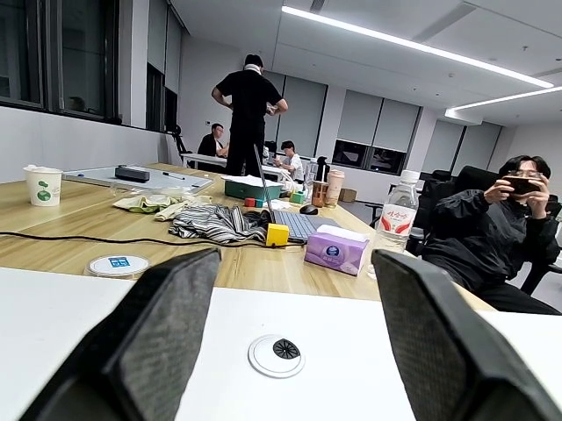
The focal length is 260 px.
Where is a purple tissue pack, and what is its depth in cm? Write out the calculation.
Position in the image: (340, 252)
Edge pixels: (308, 240), (362, 256)
Size in pixels = √((362 − 308)² + (256 − 240)²) = 56 px
Actual size ≈ 11.6 cm
Distance = focal length × actual size ÷ size in pixels = 260 × 11.6 ÷ 56 = 53.9 cm
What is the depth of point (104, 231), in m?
0.523
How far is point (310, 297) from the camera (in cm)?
39.8
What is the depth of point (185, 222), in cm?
61.5
